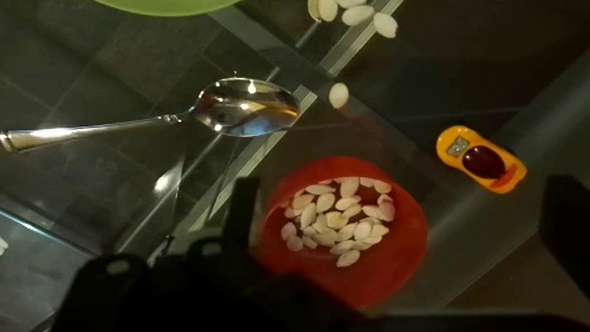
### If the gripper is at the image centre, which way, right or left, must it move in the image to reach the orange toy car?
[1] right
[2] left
1

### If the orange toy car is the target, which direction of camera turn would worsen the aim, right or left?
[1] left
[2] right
1

